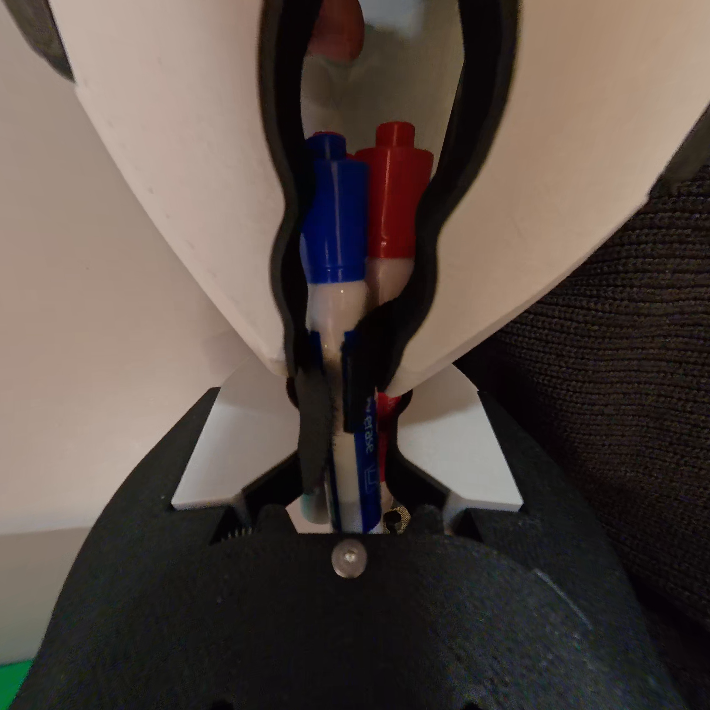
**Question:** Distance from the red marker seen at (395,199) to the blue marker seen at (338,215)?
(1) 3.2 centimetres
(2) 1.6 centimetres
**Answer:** (2) 1.6 centimetres

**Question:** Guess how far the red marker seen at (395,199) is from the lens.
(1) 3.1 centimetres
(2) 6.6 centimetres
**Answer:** (2) 6.6 centimetres

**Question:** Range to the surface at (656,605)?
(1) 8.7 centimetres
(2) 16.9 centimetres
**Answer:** (2) 16.9 centimetres

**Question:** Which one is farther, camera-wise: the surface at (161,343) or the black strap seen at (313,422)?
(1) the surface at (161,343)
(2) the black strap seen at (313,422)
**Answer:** (1) the surface at (161,343)

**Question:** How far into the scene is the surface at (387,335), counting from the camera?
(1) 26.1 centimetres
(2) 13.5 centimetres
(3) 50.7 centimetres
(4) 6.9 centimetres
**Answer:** (4) 6.9 centimetres

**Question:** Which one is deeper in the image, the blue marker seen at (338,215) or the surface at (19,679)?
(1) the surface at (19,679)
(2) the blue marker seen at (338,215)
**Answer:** (1) the surface at (19,679)

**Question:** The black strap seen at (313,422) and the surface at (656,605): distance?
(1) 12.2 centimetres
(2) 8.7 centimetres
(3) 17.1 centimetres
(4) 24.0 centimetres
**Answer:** (4) 24.0 centimetres

